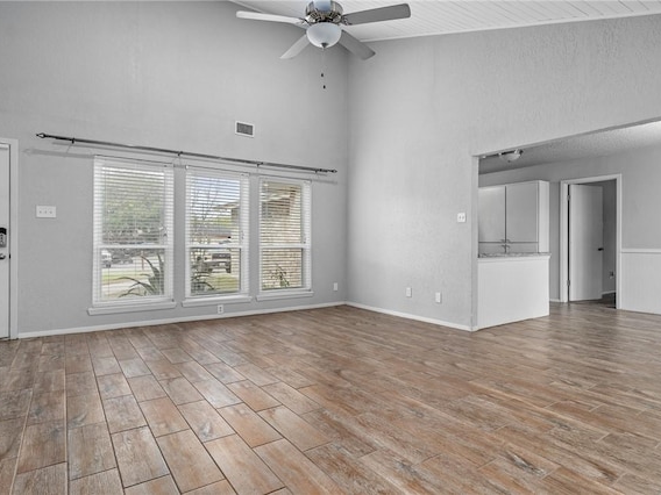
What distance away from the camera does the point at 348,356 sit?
364 cm

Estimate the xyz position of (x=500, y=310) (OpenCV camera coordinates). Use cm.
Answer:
(224, 83, 506)

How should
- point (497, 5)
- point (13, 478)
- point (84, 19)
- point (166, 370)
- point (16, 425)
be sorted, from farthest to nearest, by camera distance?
point (84, 19), point (497, 5), point (166, 370), point (16, 425), point (13, 478)

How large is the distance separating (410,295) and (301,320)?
1566 millimetres

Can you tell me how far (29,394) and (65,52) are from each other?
380cm

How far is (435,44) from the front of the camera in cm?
516

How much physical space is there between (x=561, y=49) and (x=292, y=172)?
12.4 ft

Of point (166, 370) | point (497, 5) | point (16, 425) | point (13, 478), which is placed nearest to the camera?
point (13, 478)

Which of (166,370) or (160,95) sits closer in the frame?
(166,370)

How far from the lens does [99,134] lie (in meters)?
4.66

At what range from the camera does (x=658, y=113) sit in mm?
3200

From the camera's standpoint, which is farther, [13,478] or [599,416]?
[599,416]

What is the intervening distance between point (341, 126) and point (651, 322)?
5.43 meters

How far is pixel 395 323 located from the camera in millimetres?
5149

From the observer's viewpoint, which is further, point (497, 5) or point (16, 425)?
point (497, 5)

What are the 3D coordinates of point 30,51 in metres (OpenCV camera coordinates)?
(-3.26, -2.14, 4.31)

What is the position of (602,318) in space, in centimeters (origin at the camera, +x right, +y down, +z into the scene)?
(392, 103, 554)

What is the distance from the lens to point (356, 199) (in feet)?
21.3

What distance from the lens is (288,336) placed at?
442cm

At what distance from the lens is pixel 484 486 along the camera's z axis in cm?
165

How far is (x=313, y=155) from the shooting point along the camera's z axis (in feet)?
20.7

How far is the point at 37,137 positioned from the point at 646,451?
583 cm

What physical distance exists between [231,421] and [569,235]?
722cm
